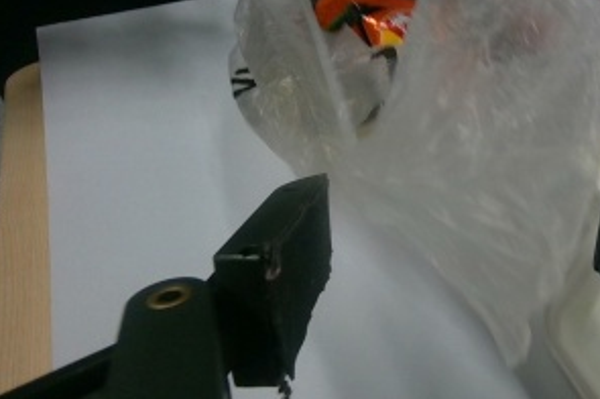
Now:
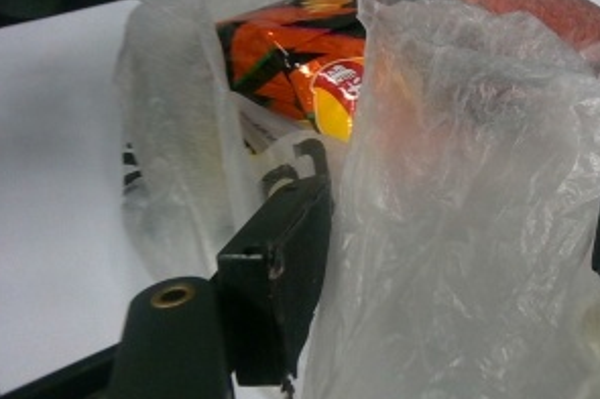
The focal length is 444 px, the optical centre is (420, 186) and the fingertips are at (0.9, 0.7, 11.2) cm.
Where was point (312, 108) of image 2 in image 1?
[378, 42]
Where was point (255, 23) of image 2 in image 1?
out of view
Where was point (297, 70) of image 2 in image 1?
[367, 20]
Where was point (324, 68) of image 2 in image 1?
[389, 15]
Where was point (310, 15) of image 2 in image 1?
out of view
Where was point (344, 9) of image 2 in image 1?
out of view
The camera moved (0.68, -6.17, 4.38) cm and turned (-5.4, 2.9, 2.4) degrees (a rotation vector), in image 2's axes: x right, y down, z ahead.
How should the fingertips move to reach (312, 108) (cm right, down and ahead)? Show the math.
In image 1: (378, 42)
Lens distortion: small
Corrected for the turn = (378, 42) rotated by (5.4, -2.9, -2.4) degrees = (346, -5)
Parallax in y = -5 - 108 = -113 px
Pixels from centre = -5 - 186 = -191 px
Depth = (focal length * move down - pixels from centre * move ahead) / parallax = (444 * (-6.17) - (-191) * 4.38) / (-113) = (-2739.48 - (-836.58)) / (-113) = -1902.9 / (-113) = 16.8 cm
Right of the camera = (x - centre x) * depth / focal length = (312 - 420) * 16.8 / 444 = -4.1 cm
Down from the camera = (y - centre y) * depth / focal length = (108 - 186) * 16.8 / 444 = -3.0 cm
Offset = (right, down, depth) - fingertips = (-4.1, -3.0, 16.8) - (0.9, 0.7, 11.2) = (-5.0, -3.7, 5.6) cm
Would closing now pinch that exact spot? no
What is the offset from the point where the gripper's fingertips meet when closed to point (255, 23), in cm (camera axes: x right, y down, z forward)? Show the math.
In image 1: out of view, so can't triangulate
Depth ≈ 19.4 cm
Right of the camera = (x - centre x) * depth / focal length = (255 - 420) * 19.4 / 444 = -7.2 cm
Down from the camera = (y - centre y) * depth / focal length = (23 - 186) * 19.4 / 444 = -7.1 cm
Offset = (right, down, depth) - fingertips = (-7.2, -7.1, 19.4) - (0.9, 0.7, 11.2) = (-8.1, -7.8, 8.2) cm
Would closing now pinch that exact spot? no
